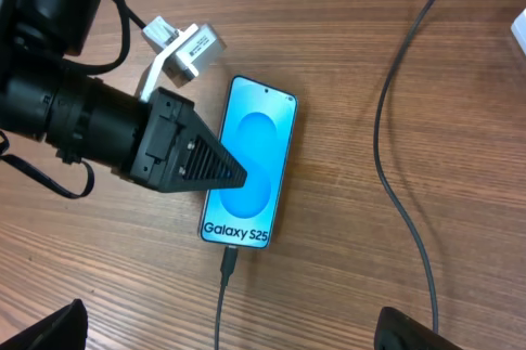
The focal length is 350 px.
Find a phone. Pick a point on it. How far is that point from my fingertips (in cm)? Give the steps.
Where the fingertips would meet: pixel (230, 323), depth ≈ 9.5 cm
Phone: pixel (238, 218), depth ≈ 31.0 cm
Forward = object depth - fingertip depth = 31.0 - 9.5 = 21.5 cm
Right of the fingertips ≈ 0.6 cm
Down from the fingertips ≈ -1.3 cm
Distance = √(forward² + right² + down²) = √(21.5² + 0.6² + (-1.3)²) = 21.5 cm
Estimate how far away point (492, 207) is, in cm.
28.5
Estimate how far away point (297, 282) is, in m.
0.33
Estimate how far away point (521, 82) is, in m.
0.29
